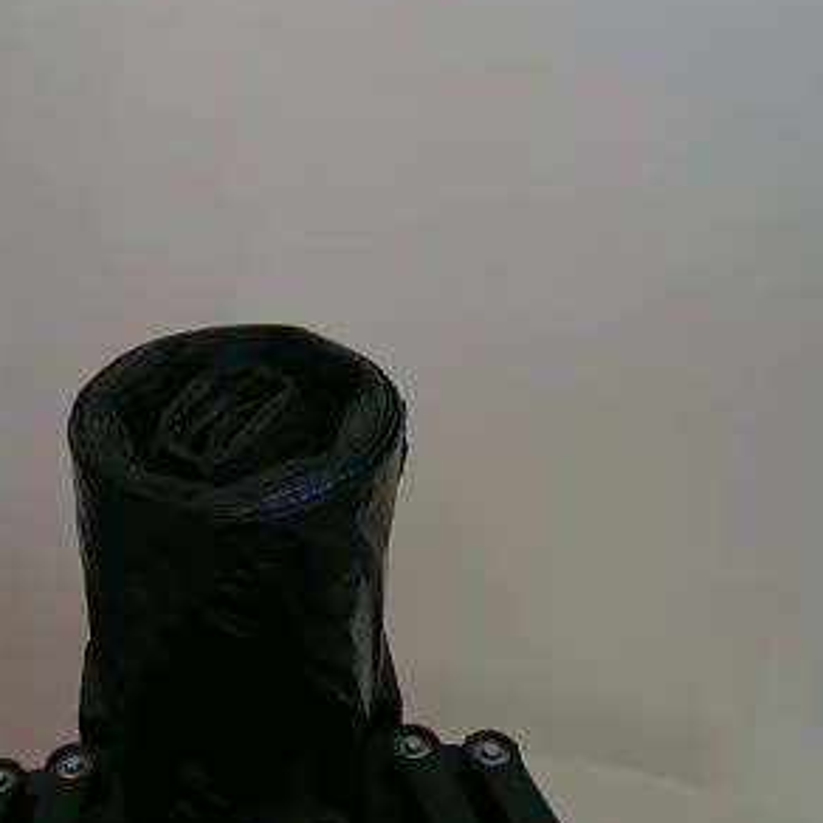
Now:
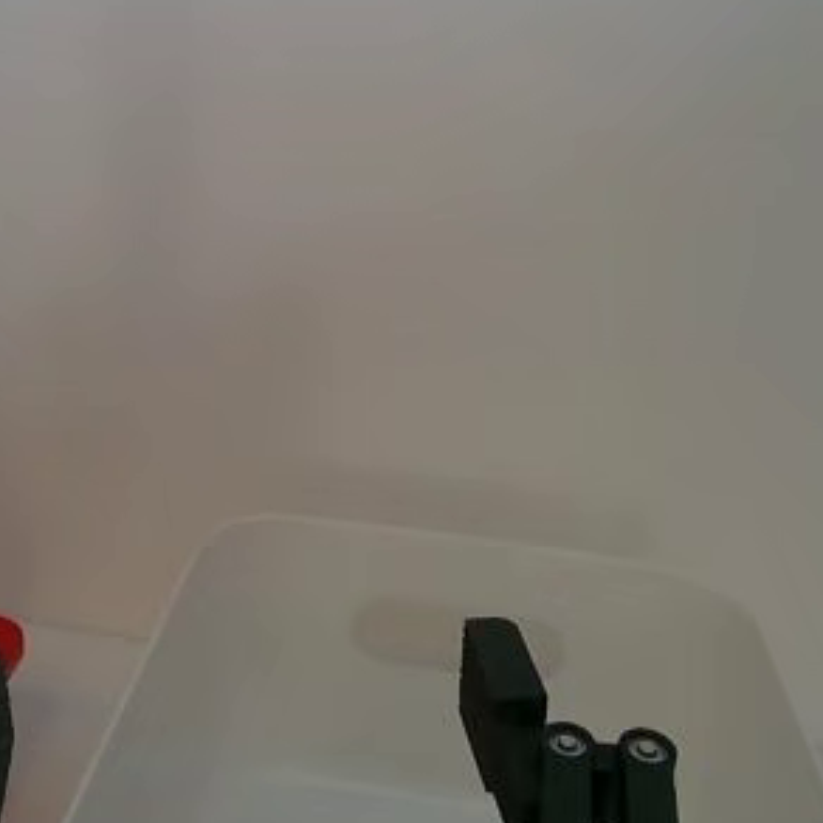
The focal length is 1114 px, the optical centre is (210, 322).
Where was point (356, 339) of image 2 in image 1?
[428, 539]
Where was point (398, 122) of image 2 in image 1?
[479, 333]
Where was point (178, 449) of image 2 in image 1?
hidden
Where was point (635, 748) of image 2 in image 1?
on the gripper
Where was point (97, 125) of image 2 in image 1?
[185, 318]
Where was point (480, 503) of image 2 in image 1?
[547, 710]
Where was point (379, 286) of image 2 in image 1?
[453, 488]
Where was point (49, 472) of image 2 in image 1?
hidden
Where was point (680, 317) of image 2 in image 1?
[753, 536]
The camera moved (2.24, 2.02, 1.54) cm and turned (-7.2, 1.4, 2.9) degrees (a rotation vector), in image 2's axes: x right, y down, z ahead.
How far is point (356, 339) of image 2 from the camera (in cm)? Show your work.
Match in image 1: (428, 539)
Lens distortion: small
Without the rotation = (428, 539) rotated by (7.2, -1.4, -2.9) degrees = (404, 386)
Disparity in x = 404 - 356 = 48 px
Pixels from centre = 404 - 210 = 194 px
Depth = (focal length · move right - pixels from centre · move ahead) / disparity = (1114 · 2.24 - 194 · 1.54) / 48 = (2495.36 - 298.76) / 48 = 2196.6 / 48 = 45.8 cm
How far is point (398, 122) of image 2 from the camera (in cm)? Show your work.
Match in image 1: (479, 333)
Lens distortion: small
Without the rotation = (479, 333) rotated by (7.2, -1.4, -2.9) degrees = (449, 180)
Disparity in y = 180 - 122 = 58 px
Pixels from centre = 180 - 322 = -142 px
Depth = (focal length · move down - pixels from centre · move ahead) / disparity = (1114 · 2.02 - (-142) · 1.54) / 58 = (2250.28 - (-218.68)) / 58 = 2468.96 / 58 = 42.6 cm
